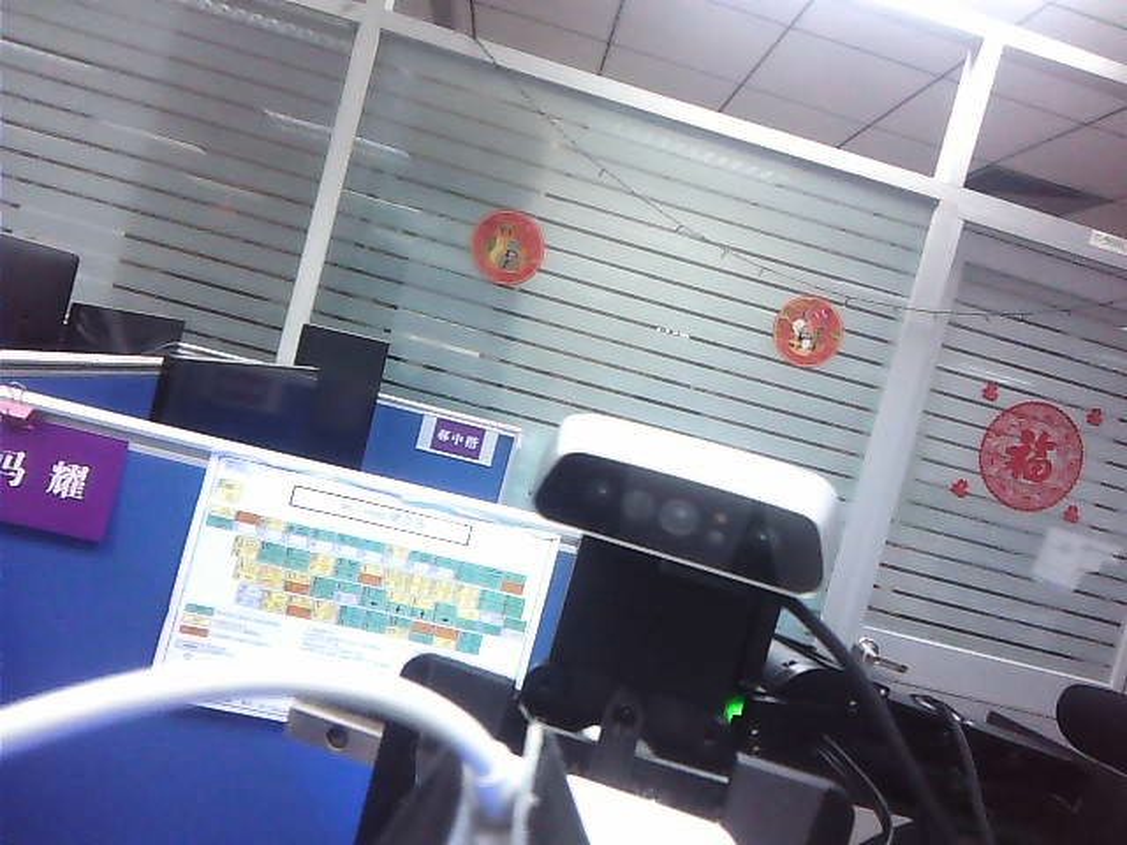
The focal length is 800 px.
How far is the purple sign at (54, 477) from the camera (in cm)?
58.5
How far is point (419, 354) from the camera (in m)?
1.592
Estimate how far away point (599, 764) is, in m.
0.197
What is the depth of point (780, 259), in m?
1.615
